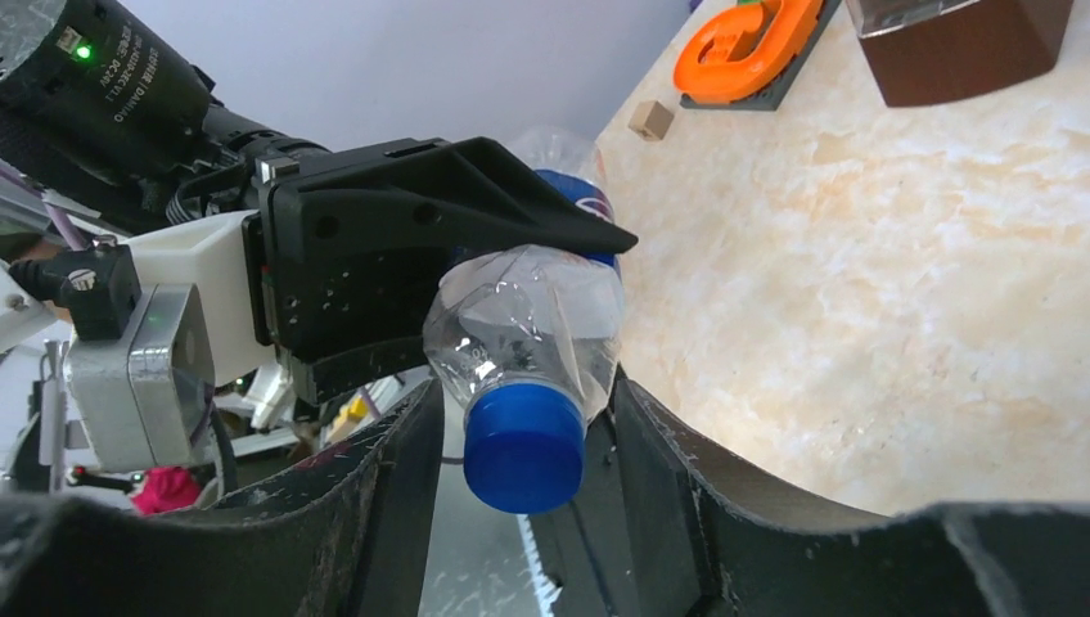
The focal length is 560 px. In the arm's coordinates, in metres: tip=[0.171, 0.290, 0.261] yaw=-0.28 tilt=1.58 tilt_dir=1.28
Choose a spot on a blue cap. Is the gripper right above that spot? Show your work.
Blue cap: pixel (525, 445)
Going straight down, the gripper lands at: (530, 389)
Gap right in the image ≈ 0.005 m
Gap up in the image ≈ -0.020 m
Image right, in the arm's axes = (cos(yaw), sin(yaw)) = (cos(-0.28), sin(-0.28)) = (0.961, -0.276)
Image up, in the arm's axes = (-sin(yaw), cos(yaw)) = (0.276, 0.961)
Move = gap right × image right + gap up × image up = 0.005 × (0.961, -0.276) + (-0.020) × (0.276, 0.961) = (-0.001, -0.021) m
New position = tip + move = (0.171, 0.290) + (-0.001, -0.021) = (0.170, 0.269) m
Length of the move = √((-0.001)² + (-0.021)²) = 0.021 m
Lined up (within 0.02 m)? 0.021 ≥ 0.02, so no
